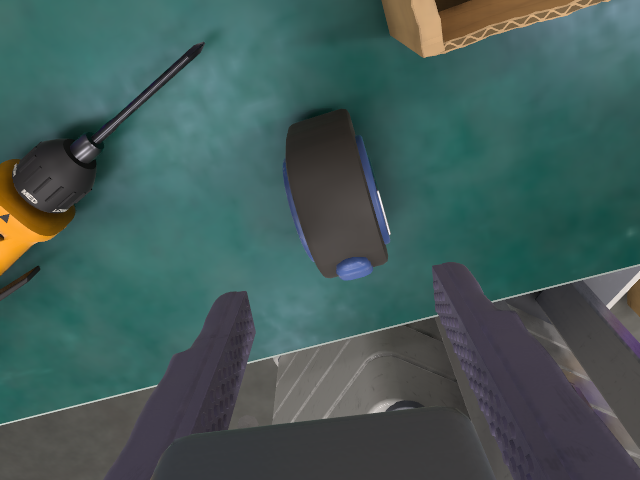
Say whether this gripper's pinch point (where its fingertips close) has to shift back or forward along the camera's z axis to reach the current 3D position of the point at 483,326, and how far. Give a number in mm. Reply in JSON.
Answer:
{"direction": "back", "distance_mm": 48}

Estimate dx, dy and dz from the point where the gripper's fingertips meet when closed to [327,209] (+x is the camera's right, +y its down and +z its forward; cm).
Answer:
(-0.4, -3.3, 3.4)

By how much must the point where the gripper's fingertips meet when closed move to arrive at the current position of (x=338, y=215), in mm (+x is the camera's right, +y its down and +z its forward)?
(0, -31, 34)

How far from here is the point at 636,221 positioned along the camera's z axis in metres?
0.277

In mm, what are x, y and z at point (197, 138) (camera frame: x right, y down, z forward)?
(-64, -53, 253)

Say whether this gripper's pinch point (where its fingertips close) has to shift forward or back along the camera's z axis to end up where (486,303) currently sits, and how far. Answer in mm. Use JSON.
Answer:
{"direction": "back", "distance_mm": 36}

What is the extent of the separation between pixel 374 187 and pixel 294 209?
0.116ft

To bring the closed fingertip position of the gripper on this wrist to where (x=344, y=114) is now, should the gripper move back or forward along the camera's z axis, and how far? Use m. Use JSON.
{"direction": "forward", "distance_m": 0.063}

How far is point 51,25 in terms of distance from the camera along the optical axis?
0.748 feet

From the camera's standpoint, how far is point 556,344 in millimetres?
908

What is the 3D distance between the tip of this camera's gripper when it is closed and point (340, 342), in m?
0.571

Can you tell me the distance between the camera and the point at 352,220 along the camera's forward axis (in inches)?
7.95

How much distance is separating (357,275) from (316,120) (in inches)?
3.07

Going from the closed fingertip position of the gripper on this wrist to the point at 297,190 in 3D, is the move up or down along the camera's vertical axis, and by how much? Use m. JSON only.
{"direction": "up", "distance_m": 0.041}

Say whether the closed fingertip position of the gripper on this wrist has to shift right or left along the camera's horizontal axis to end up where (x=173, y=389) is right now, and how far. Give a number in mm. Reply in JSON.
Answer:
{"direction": "left", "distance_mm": 42}

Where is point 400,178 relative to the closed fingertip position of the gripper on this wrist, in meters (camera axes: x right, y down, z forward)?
(0.037, -0.054, 0.097)

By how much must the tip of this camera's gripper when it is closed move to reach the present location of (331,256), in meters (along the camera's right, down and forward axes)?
(-0.002, -0.013, 0.043)

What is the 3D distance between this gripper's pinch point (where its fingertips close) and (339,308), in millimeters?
139

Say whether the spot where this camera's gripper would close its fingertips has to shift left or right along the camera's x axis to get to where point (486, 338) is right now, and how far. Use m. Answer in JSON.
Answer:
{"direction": "right", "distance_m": 0.032}

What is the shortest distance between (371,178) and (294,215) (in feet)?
0.119
